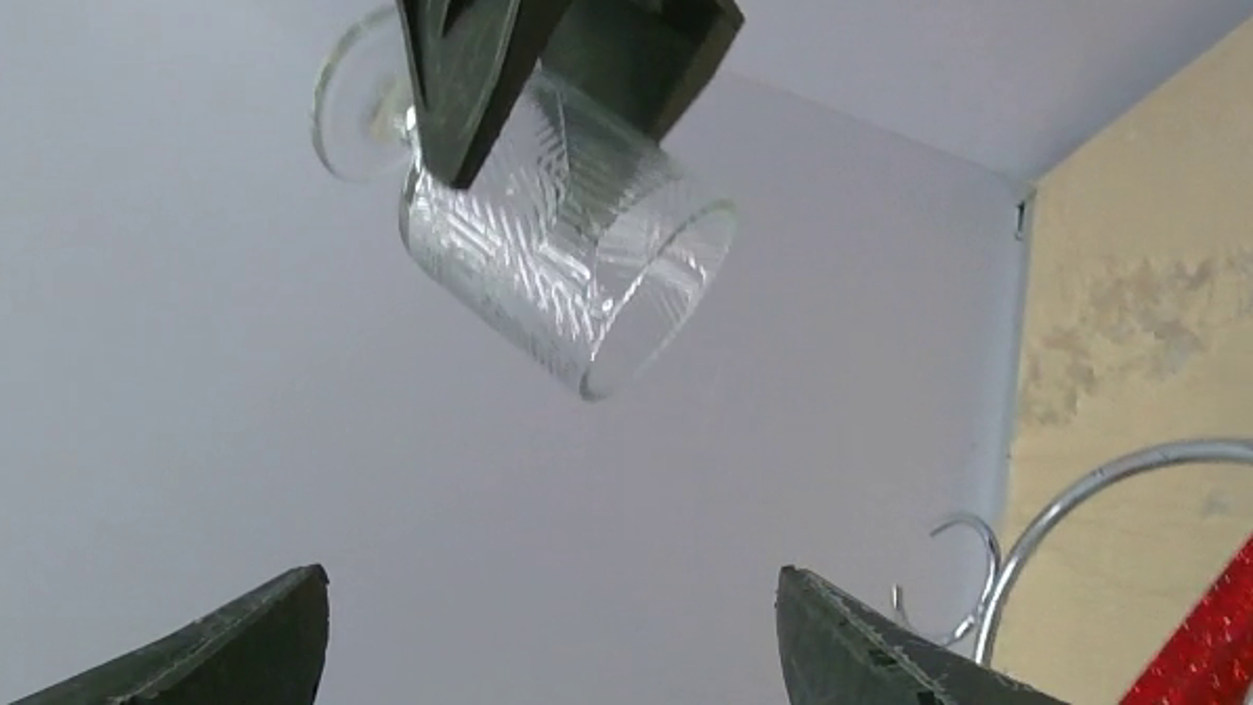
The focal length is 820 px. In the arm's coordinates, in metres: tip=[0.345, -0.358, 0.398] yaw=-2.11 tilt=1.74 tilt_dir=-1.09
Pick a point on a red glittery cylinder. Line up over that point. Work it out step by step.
Red glittery cylinder: pixel (1191, 689)
Spot straight below the gripper: right of the image
Gap right in the image ≈ -0.048 m
Gap up in the image ≈ 0.216 m
Image right, in the arm's axes = (cos(yaw), sin(yaw)) = (cos(-2.11), sin(-2.11)) = (-0.513, -0.858)
Image up, in the arm's axes = (-sin(yaw), cos(yaw)) = (0.858, -0.513)
Move = gap right × image right + gap up × image up = -0.048 × (-0.513, -0.858) + 0.216 × (0.858, -0.513) = (0.210, -0.070) m
New position = tip + move = (0.345, -0.358) + (0.210, -0.070) = (0.555, -0.428) m
Length of the move = √(0.210² + (-0.070)²) = 0.221 m
Lined up already (within 0.02 m)? 0.221 ≥ 0.02, so no
